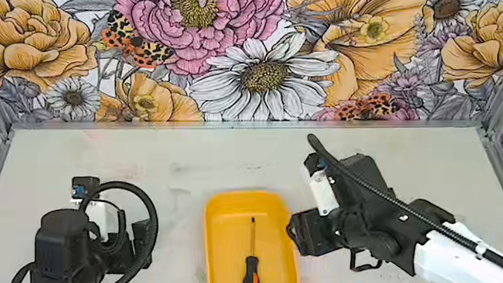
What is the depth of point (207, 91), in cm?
119.9
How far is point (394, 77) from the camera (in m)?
1.179
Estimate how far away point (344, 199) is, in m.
0.674
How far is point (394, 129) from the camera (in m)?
1.250
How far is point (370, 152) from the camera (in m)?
1.197
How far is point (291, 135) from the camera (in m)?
1.235
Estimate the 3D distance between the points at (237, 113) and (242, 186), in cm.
21.7
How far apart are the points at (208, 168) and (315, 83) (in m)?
0.317
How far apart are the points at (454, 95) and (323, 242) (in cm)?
67.4
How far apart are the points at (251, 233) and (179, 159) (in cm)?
25.8
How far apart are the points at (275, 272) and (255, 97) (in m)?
0.436
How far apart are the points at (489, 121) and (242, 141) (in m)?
0.603
